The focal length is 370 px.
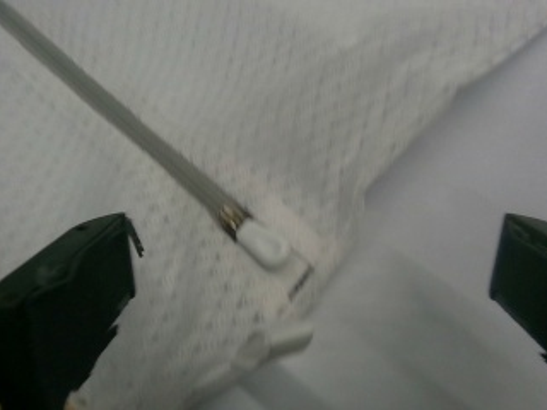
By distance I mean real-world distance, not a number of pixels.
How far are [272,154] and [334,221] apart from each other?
3.6 centimetres

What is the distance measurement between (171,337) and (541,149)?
0.151m

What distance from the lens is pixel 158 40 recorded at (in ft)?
0.578

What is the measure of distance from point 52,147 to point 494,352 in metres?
0.186

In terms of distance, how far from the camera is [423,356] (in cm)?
11.9

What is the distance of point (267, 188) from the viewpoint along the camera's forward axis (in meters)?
0.143

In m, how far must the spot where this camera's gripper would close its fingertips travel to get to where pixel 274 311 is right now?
0.035

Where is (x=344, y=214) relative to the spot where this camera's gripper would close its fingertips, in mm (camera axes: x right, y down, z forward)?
(16, -3, 24)

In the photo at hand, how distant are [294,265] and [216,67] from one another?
0.096 meters

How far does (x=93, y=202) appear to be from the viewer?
0.148 meters

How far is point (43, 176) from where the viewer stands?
0.156 m

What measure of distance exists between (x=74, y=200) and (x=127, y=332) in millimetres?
59

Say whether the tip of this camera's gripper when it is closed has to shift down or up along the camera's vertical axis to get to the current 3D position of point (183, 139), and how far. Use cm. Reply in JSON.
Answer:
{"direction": "up", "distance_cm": 3.4}

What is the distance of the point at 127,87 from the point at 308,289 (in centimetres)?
12.1

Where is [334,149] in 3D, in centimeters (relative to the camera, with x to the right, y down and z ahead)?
(2.3, -2.1, 14.3)

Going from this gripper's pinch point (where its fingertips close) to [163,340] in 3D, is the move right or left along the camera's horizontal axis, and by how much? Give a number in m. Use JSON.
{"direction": "left", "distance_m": 0.048}

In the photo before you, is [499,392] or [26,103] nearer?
[499,392]

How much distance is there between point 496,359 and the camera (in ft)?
0.377

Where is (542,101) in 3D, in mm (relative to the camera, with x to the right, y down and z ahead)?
(106, -41, 144)

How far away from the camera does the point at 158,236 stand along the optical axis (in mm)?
140

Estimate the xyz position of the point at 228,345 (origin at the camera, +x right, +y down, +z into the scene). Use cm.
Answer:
(-1.4, 4.4, 11.7)

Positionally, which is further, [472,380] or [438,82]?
[438,82]

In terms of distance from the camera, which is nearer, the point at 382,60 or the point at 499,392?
the point at 499,392

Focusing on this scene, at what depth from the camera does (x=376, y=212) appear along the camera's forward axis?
0.137 m

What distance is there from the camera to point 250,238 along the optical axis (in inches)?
5.35
